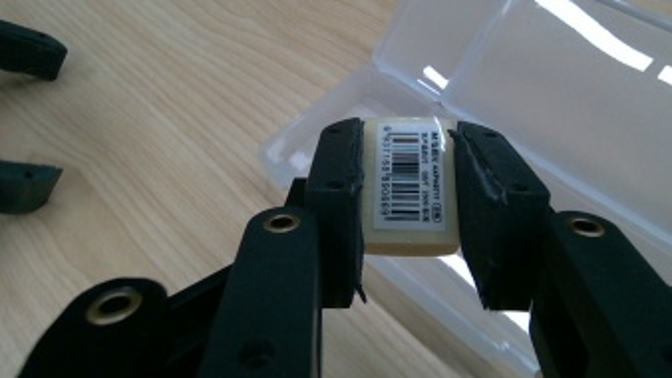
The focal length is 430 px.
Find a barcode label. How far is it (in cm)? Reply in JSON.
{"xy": [410, 140], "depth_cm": 10.3}
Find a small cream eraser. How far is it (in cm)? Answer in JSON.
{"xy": [410, 211], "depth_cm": 9.4}
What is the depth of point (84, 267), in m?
0.166
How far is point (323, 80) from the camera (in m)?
0.230
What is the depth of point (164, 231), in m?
0.176
